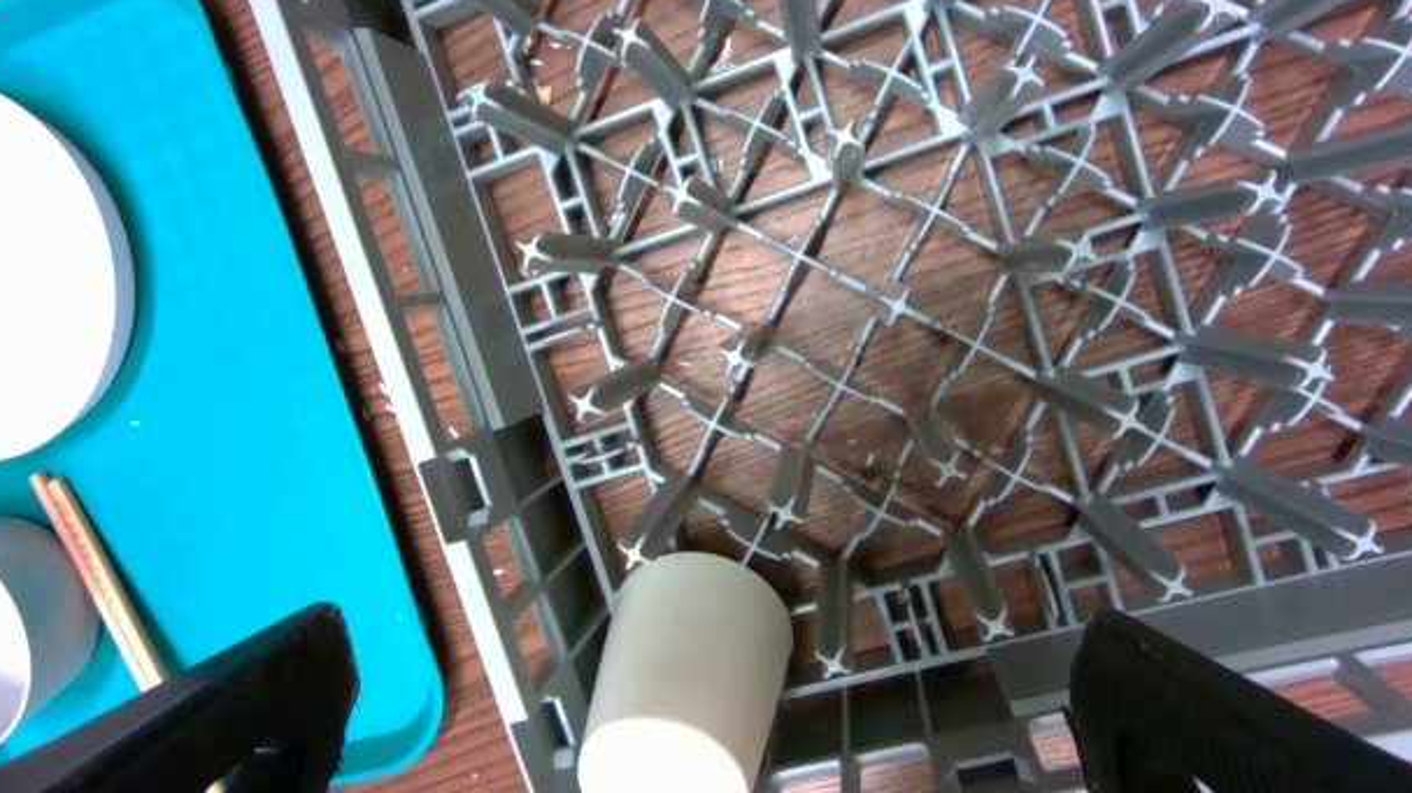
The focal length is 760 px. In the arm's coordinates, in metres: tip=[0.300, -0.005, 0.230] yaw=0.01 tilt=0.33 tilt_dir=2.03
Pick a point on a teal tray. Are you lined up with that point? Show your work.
Teal tray: at (212, 463)
Where the gripper would land: (792, 381)
Error right in the image ≈ -0.292 m
Error up in the image ≈ -0.052 m
Image right, in the arm's axes = (cos(yaw), sin(yaw)) = (cos(0.01), sin(0.01)) = (1.000, 0.010)
Image up, in the arm's axes = (-sin(yaw), cos(yaw)) = (-0.010, 1.000)
Move = error right × image right + error up × image up = -0.292 × (1.000, 0.010) + (-0.052) × (-0.010, 1.000) = (-0.291, -0.055) m
New position = tip + move = (0.300, -0.005) + (-0.291, -0.055) = (0.009, -0.060) m
Length of the move = √((-0.291)² + (-0.055)²) = 0.296 m
Lined up (within 0.02 m)? 0.296 ≥ 0.02, so no
